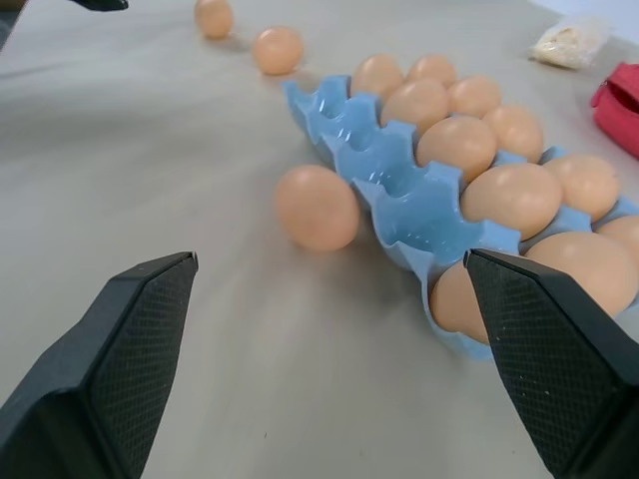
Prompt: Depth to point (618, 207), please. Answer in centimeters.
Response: 20.6

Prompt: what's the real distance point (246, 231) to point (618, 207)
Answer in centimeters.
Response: 19.9

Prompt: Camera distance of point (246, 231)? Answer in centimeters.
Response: 21.6

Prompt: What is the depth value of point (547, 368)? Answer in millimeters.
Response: 69

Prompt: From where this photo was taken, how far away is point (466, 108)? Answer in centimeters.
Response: 26.7

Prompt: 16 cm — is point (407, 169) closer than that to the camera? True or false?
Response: false

